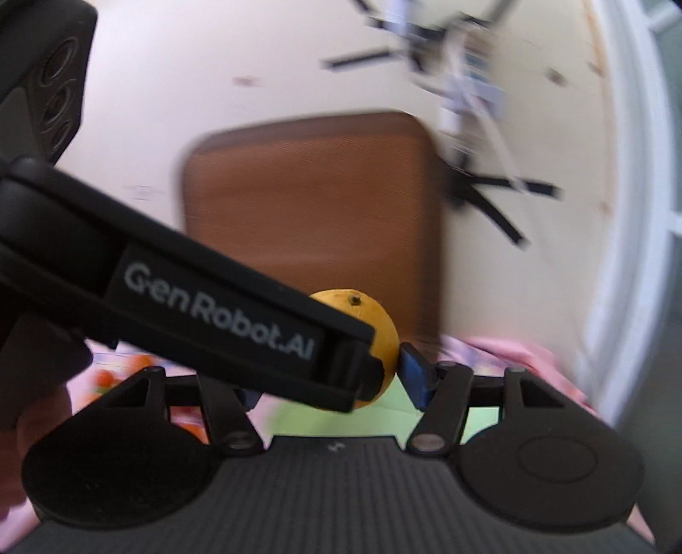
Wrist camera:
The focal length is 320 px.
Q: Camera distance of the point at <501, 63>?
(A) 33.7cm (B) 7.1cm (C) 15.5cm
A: (A)
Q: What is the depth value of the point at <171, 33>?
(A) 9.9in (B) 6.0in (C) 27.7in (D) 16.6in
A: (D)
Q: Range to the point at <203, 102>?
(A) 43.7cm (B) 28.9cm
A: (A)
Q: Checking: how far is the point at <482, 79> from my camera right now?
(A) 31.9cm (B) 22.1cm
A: (A)
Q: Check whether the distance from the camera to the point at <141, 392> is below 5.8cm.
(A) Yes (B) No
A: (B)
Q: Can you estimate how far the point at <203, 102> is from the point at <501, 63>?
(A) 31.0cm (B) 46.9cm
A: (B)
